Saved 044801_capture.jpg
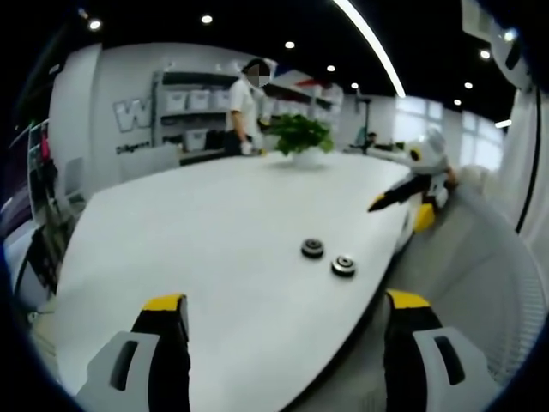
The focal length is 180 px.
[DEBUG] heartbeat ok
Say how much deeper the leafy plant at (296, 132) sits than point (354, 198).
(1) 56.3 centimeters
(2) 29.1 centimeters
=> (2) 29.1 centimeters
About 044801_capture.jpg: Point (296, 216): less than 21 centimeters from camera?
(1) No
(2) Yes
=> (1) No
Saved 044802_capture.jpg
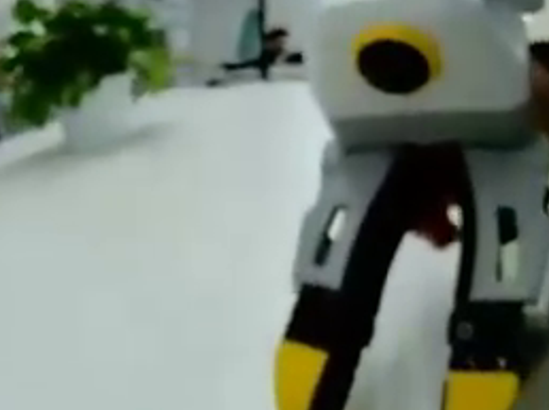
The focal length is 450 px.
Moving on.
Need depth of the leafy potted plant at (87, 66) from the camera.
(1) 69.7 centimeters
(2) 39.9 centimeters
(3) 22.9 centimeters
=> (1) 69.7 centimeters
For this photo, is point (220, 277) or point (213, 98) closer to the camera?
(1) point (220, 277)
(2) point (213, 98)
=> (1) point (220, 277)
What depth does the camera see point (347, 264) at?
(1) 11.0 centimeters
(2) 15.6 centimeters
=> (2) 15.6 centimeters
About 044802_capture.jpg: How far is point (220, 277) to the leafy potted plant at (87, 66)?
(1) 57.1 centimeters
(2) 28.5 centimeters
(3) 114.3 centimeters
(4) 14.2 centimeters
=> (1) 57.1 centimeters
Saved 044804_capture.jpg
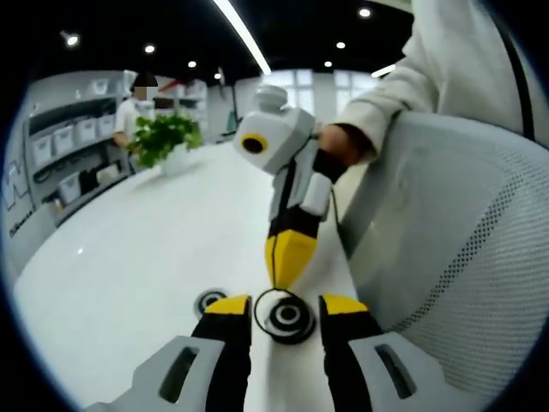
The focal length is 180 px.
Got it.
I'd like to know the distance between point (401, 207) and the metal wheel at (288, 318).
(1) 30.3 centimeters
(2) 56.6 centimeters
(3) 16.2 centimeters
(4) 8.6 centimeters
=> (3) 16.2 centimeters
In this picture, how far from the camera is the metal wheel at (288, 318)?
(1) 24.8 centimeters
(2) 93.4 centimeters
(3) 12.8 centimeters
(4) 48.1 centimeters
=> (3) 12.8 centimeters
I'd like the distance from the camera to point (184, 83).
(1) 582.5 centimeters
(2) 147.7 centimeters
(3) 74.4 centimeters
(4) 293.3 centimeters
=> (4) 293.3 centimeters
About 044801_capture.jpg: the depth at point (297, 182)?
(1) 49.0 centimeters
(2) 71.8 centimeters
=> (2) 71.8 centimeters
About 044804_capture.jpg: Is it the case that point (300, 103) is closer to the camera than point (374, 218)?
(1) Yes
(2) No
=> (2) No
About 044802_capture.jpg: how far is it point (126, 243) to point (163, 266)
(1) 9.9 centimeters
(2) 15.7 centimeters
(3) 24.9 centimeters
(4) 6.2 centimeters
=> (4) 6.2 centimeters
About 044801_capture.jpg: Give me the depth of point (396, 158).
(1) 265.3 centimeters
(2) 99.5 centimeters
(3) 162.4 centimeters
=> (1) 265.3 centimeters
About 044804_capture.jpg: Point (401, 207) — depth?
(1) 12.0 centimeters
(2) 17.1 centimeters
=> (2) 17.1 centimeters
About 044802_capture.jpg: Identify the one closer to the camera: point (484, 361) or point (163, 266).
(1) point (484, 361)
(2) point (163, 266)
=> (1) point (484, 361)
